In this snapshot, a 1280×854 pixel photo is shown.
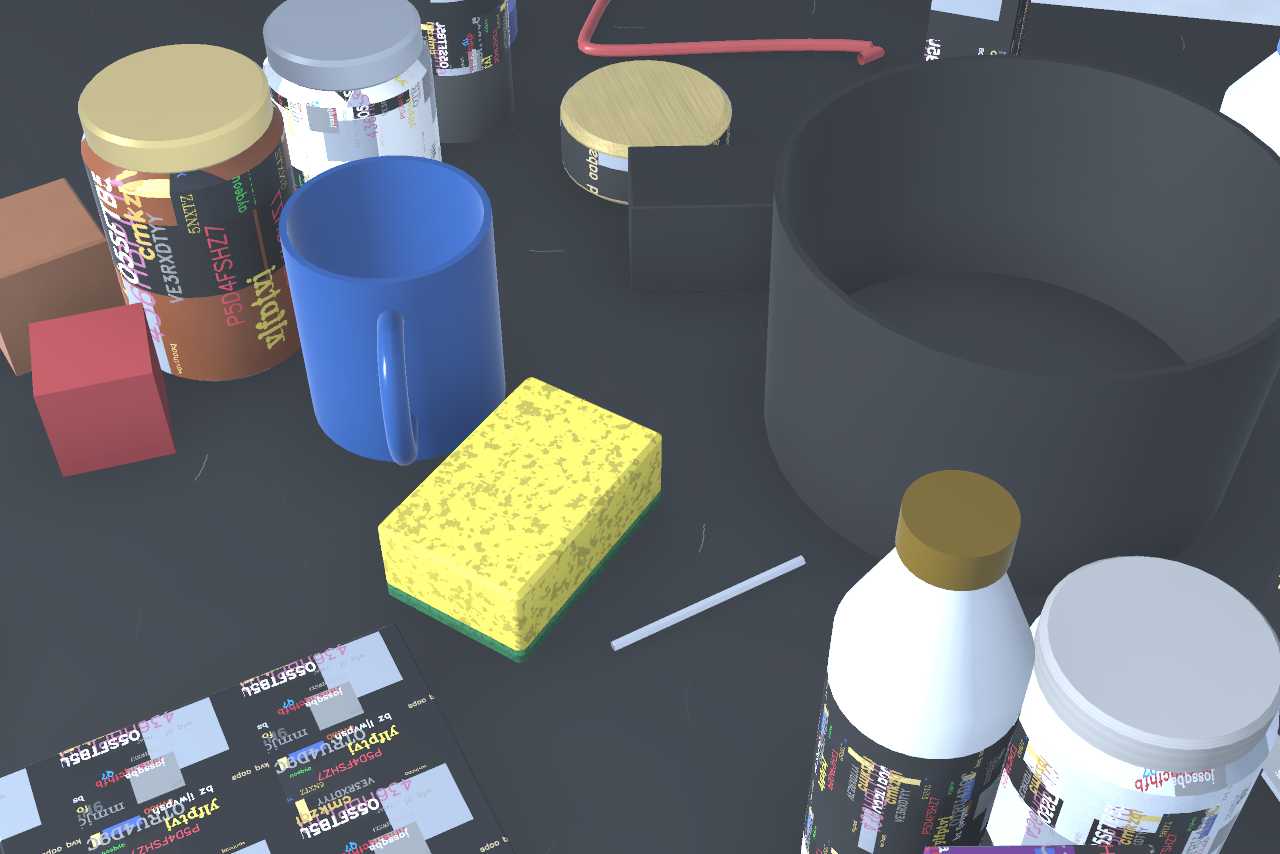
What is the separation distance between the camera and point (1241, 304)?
0.64m

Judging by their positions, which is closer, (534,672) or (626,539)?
(534,672)

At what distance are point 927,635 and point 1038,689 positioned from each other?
62 millimetres

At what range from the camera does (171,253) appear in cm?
62.5

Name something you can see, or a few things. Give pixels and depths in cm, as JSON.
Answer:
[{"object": "jar", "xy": [195, 204], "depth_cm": 61.0}]

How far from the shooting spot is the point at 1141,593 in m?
0.45

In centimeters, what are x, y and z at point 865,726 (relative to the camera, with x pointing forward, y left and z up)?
(42.9, -6.2, -8.2)

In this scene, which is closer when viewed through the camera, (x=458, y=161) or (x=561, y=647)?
(x=561, y=647)

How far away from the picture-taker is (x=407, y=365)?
61.1 cm

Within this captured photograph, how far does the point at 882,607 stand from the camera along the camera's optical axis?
1.360 ft

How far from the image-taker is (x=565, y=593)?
581 mm

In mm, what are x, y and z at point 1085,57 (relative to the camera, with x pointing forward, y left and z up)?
(871, -247, 205)

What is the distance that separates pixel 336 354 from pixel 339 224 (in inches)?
2.61

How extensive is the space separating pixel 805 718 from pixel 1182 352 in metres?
0.26

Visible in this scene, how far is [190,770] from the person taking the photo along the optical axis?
514 mm

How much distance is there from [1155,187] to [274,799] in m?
0.43

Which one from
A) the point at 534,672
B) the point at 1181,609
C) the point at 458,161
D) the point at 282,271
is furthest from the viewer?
the point at 458,161

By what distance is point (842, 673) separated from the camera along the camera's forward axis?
0.43 metres
